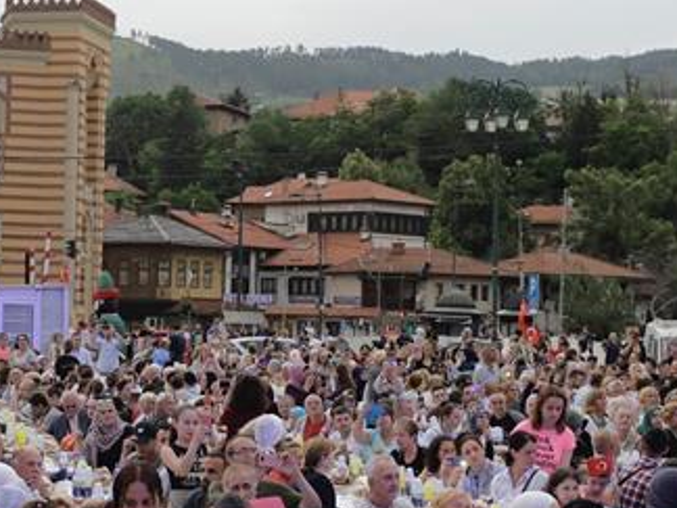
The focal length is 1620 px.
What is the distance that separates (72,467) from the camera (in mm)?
14855

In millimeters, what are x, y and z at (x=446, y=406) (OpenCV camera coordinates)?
(1148, 1648, 17659)

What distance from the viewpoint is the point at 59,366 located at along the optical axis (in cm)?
2566

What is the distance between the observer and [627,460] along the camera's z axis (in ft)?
48.9

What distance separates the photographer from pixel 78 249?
175 ft

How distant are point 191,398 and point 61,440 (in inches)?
100

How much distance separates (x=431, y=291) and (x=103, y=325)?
1625 inches

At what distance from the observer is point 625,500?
11795 millimetres

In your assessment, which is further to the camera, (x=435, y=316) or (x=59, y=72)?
(x=435, y=316)

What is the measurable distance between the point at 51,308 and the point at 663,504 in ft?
80.5

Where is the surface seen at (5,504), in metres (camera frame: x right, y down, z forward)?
(-2.13, 1.61, 10.16)

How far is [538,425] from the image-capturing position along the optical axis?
14.8 m

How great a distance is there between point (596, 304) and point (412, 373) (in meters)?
48.2

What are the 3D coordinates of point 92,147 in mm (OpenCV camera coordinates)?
(-8342, -3647, 54651)

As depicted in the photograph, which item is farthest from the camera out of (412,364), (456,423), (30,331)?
(30,331)

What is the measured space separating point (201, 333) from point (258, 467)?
46.5 meters

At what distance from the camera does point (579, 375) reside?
21.8m

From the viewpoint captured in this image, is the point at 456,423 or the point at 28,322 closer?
the point at 456,423

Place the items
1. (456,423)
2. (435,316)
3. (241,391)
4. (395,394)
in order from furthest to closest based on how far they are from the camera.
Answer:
(435,316)
(395,394)
(456,423)
(241,391)

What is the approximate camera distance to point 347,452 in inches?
636

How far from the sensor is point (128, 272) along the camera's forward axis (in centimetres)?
7432

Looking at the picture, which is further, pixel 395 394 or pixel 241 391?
pixel 395 394

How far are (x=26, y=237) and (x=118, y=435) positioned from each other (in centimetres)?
3704
